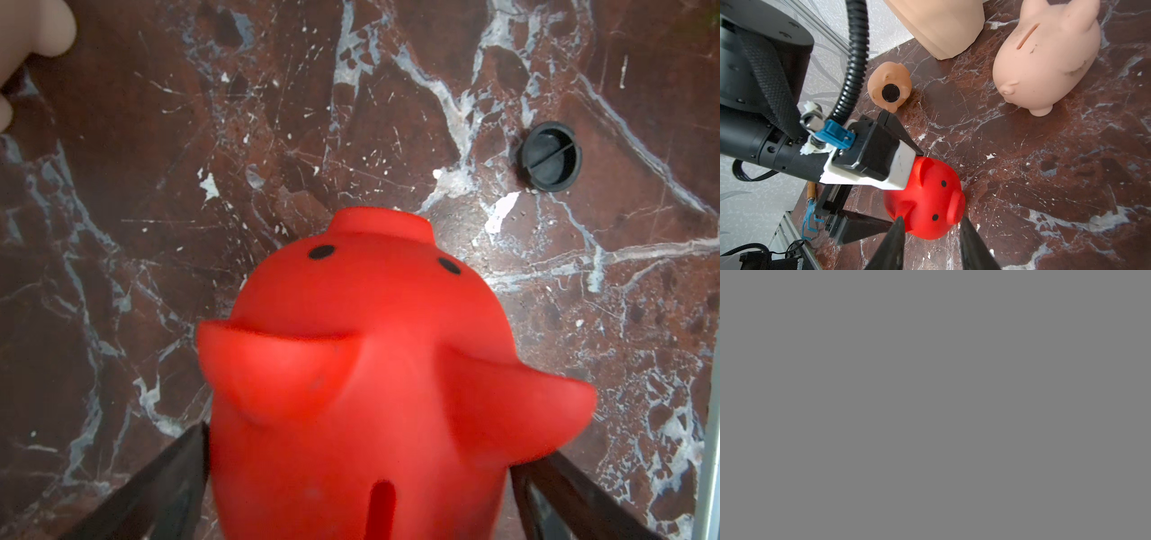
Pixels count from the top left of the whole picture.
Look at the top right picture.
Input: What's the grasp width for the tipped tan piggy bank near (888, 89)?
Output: About 10.1 cm.
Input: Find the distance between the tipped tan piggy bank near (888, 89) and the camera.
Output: The camera is 38.1 cm from the tipped tan piggy bank near (888, 89).
